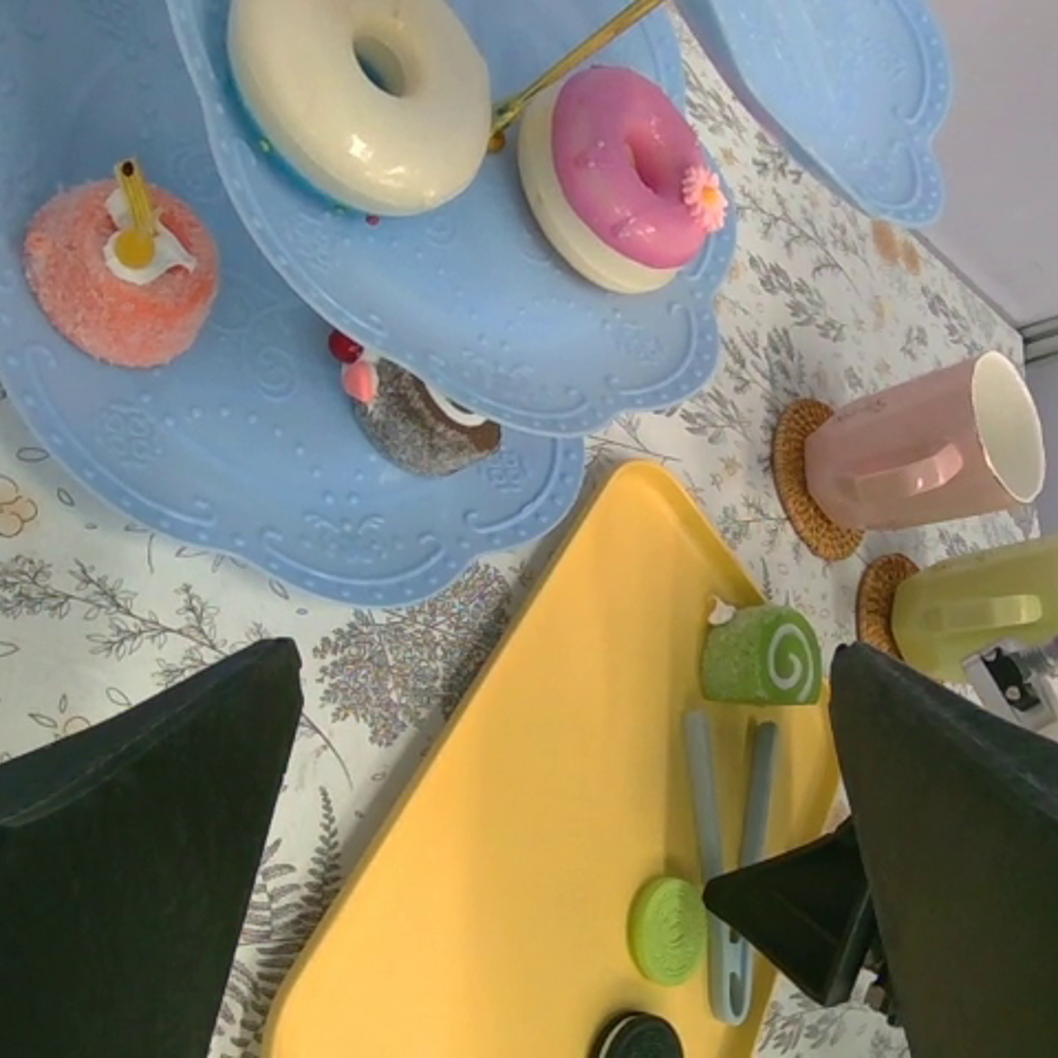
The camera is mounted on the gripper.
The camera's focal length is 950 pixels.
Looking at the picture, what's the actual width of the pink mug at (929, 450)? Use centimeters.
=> About 7.6 cm across.
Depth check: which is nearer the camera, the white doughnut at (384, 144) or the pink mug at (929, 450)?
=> The white doughnut, it seems.
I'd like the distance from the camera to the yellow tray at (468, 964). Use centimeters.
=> Close to 34.3 cm.
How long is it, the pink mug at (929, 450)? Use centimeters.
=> I'd say 12.4 cm.
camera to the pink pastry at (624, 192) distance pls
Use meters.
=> 0.272 m or so.
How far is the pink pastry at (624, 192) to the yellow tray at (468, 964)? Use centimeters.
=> Best guess: 27.0 cm.
